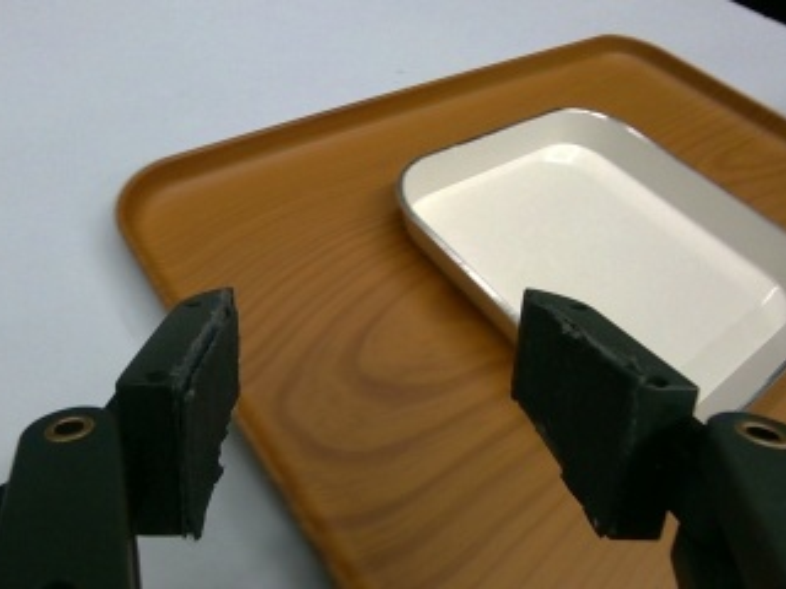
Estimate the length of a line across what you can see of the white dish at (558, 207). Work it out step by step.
Real size: about 16.4 cm
Opposite edges: (447, 148), (779, 371)
Apparent size = sqrt((779 - 447)^2 + (371 - 148)^2) = 400 px
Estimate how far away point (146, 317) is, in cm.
19.3
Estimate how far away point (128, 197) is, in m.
0.216
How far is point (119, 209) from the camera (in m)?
0.208
